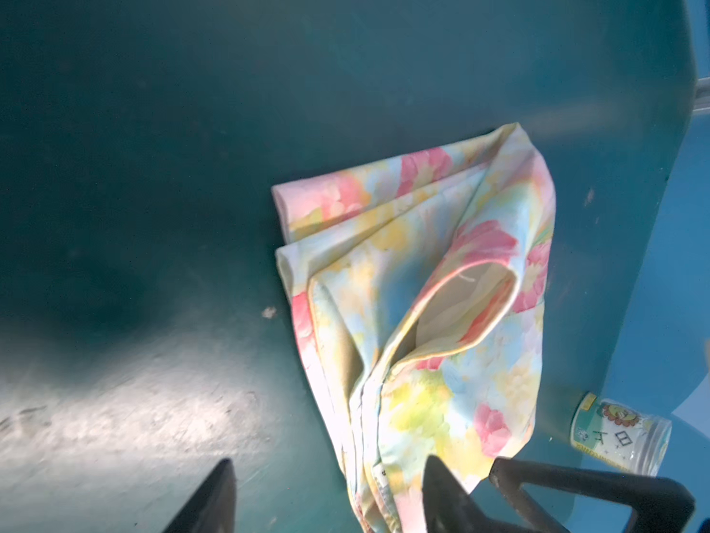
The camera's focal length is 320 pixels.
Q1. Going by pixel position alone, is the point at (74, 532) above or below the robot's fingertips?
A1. below

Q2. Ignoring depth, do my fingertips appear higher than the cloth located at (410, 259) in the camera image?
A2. no

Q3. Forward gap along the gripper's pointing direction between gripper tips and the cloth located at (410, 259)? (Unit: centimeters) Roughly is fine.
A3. about 10 centimetres

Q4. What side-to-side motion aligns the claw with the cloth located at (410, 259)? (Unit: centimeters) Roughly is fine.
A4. right by 4 centimetres

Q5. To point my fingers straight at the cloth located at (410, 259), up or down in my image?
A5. up

